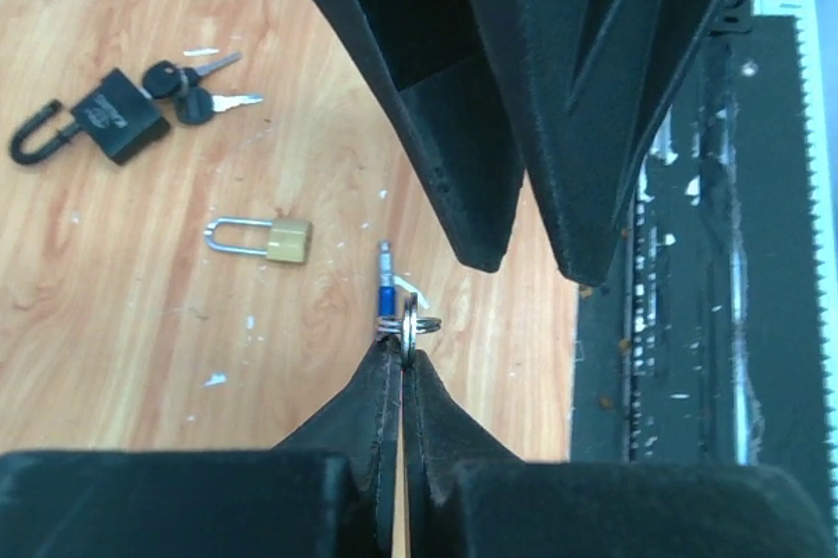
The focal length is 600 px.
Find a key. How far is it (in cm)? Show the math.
Location: (199, 103)
Edge pixels: (174, 105), (244, 105)
Span in the image = 244 - 174 = 70 px
Real span ≈ 5.0 cm
Depth = focal length · real span / span in the image = 600 · 5.0 / 70 = 42.9 cm
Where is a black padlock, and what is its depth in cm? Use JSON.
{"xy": [121, 120], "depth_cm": 41.6}
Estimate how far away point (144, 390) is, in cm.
38.6
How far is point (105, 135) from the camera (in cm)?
41.5
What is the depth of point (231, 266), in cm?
40.8
